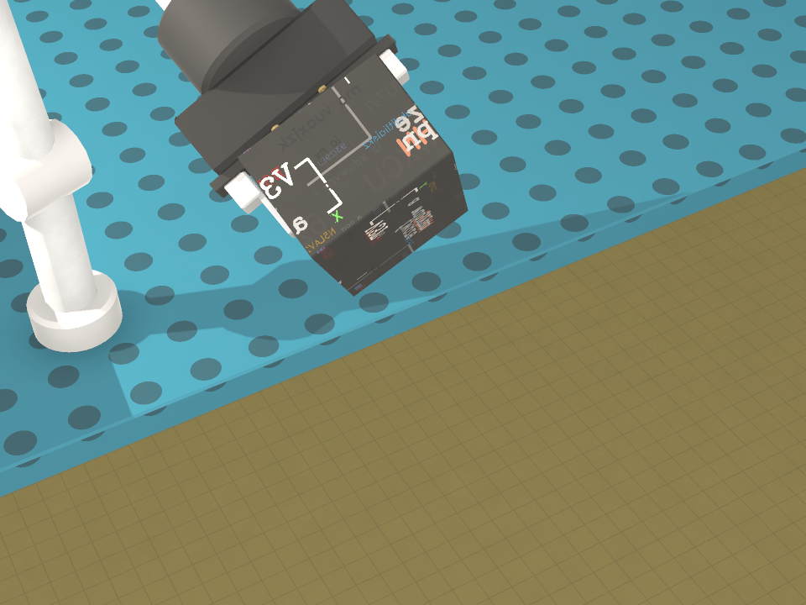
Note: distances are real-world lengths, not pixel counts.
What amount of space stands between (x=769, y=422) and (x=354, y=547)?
2.230 feet

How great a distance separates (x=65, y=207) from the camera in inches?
40.19

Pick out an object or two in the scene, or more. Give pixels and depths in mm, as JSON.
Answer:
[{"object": "box", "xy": [359, 176], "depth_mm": 643}]

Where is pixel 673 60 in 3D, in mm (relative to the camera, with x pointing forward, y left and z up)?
(1400, -293, 262)

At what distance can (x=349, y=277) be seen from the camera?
0.737 meters

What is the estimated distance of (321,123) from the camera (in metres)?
0.648

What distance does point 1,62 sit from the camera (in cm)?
93.3

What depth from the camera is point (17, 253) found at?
1.195 meters

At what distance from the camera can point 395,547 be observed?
186.6 centimetres

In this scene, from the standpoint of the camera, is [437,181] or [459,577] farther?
[459,577]

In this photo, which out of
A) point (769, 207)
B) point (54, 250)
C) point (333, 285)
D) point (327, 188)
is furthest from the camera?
point (769, 207)

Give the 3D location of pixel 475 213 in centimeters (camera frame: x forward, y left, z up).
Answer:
(121.7, -6.8, 8.3)

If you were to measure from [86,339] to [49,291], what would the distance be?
5.1 centimetres

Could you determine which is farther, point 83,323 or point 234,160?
point 83,323

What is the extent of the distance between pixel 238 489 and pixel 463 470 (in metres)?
0.340

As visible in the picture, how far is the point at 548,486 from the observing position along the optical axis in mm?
1939

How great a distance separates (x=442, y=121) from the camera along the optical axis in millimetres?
1329

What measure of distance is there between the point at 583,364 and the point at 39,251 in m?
1.243
